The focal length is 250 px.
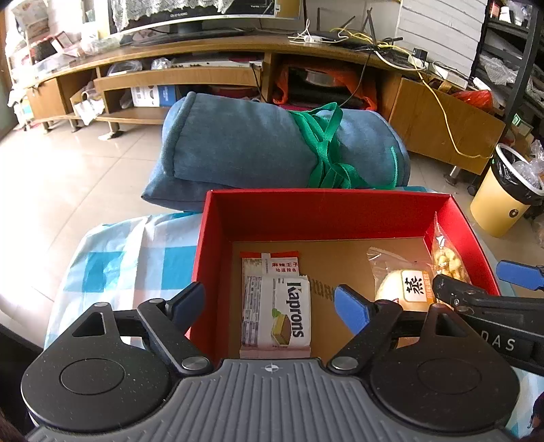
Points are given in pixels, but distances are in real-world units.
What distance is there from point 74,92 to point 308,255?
1.43 metres

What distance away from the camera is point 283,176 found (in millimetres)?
299

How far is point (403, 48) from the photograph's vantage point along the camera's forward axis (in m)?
0.64

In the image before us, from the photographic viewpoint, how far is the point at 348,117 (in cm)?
37.4

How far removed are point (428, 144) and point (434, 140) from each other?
0.02m

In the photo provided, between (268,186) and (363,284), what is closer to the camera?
(363,284)

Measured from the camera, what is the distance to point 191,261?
0.26 meters

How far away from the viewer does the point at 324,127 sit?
0.35m

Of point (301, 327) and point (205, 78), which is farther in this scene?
point (205, 78)

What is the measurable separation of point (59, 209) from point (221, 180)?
786 millimetres

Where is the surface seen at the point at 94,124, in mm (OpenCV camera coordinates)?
(-951, -561, 1029)

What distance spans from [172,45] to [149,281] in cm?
80.7

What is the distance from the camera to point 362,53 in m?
0.58

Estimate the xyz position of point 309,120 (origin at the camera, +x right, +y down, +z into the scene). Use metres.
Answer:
(0.056, -0.160, 0.347)

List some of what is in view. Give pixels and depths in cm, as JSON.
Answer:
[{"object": "red box", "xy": [340, 211], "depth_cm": 25.7}, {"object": "rolled blue blanket", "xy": [255, 150], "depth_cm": 28.3}, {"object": "blue-checked cloth", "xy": [136, 258], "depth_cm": 25.6}, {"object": "red-topped strip packet", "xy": [269, 265], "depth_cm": 25.1}]

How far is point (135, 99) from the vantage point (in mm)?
833

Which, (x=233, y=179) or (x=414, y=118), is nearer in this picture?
(x=233, y=179)

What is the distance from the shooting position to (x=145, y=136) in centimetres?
92.2
